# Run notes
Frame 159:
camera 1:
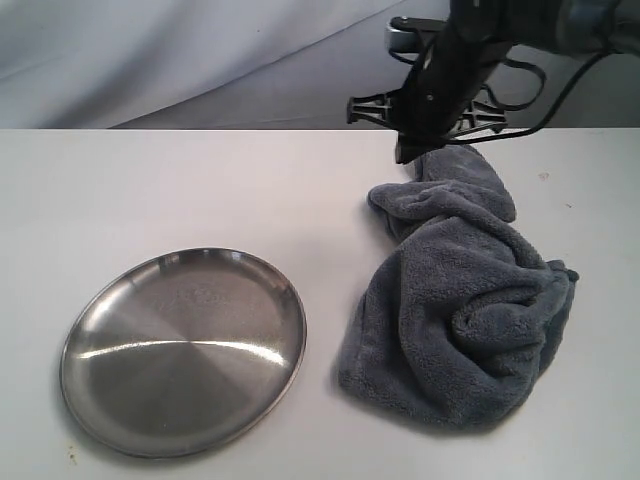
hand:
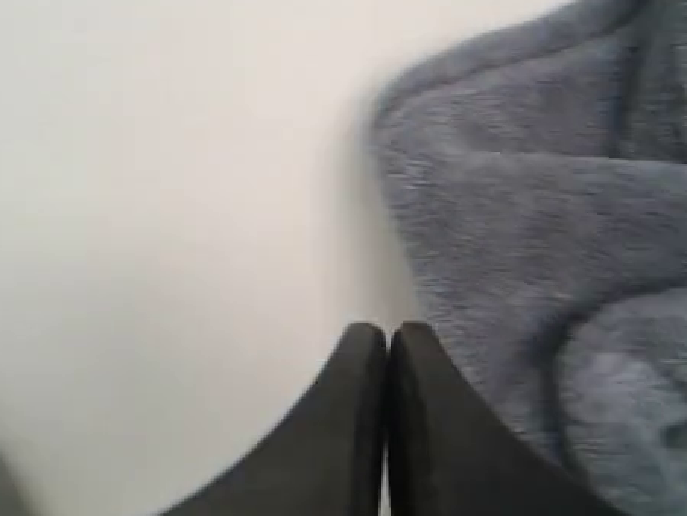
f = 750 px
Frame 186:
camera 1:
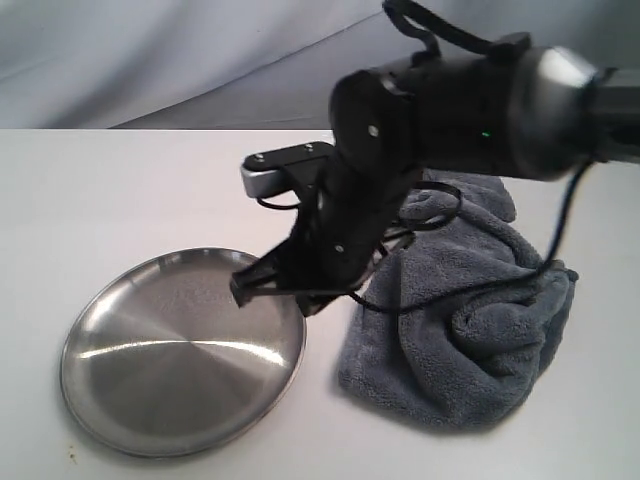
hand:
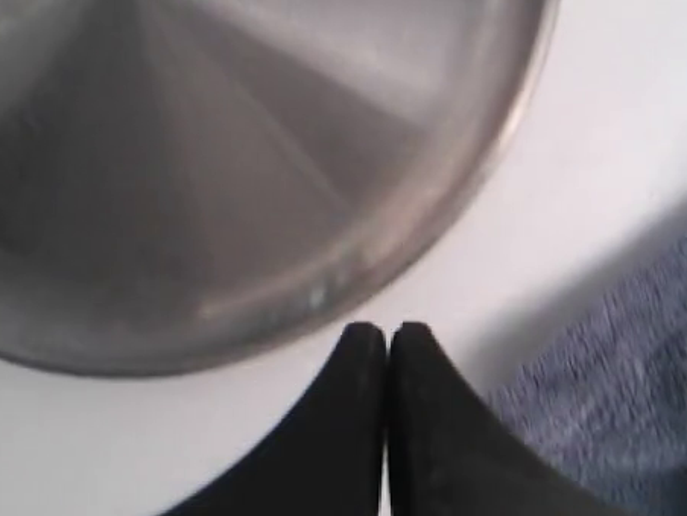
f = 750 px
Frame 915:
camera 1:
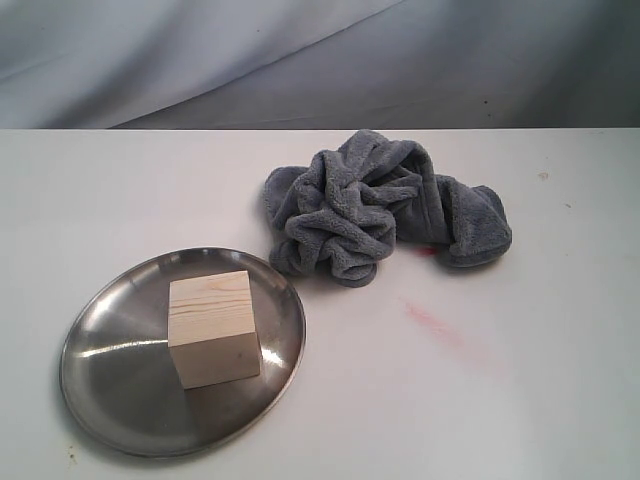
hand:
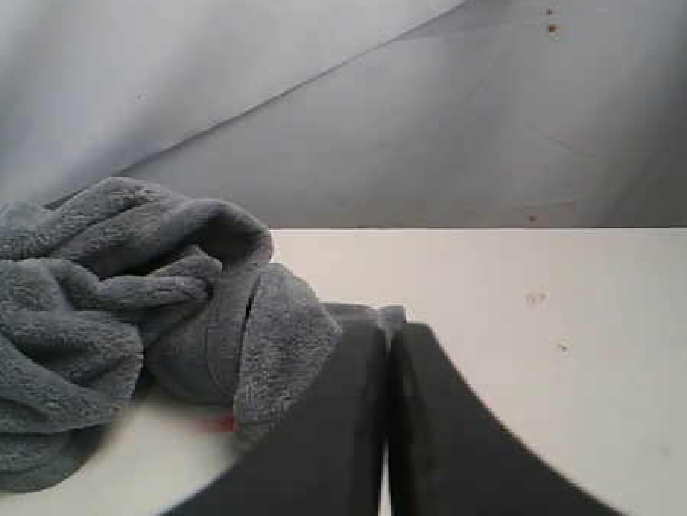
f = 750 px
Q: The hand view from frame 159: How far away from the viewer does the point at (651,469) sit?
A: 19.2 cm
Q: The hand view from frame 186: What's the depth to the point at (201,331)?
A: 23.5 cm
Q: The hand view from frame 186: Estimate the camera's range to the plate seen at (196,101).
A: 22.8 cm
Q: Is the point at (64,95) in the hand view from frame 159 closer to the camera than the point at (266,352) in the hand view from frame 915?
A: Yes
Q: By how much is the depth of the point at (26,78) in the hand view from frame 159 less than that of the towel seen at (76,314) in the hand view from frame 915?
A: 16.8 cm
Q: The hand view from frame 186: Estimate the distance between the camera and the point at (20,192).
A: 24.4 cm
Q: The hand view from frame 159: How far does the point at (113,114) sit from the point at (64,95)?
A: 2.1 cm
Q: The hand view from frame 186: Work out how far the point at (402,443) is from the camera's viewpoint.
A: 9.3 cm
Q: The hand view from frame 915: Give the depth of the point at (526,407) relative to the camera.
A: 46.4 cm
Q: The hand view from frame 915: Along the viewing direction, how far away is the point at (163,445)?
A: 46.0 cm
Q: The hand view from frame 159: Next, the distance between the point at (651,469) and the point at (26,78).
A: 24.7 cm
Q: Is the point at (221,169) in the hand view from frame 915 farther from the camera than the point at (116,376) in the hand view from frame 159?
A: Yes
